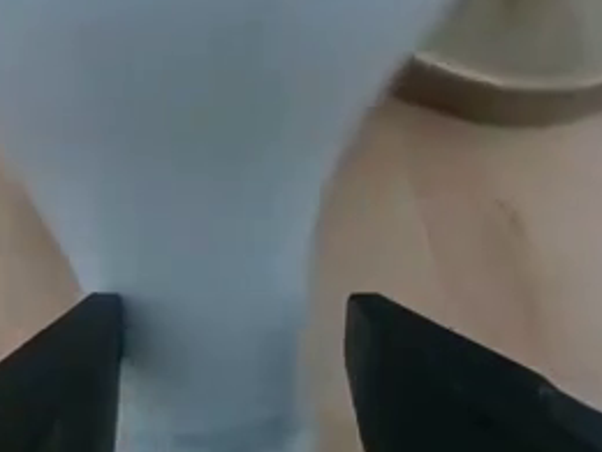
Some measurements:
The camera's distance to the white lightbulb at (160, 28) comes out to 4 in.
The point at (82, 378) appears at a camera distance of 3 in.
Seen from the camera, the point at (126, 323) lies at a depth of 4 in.
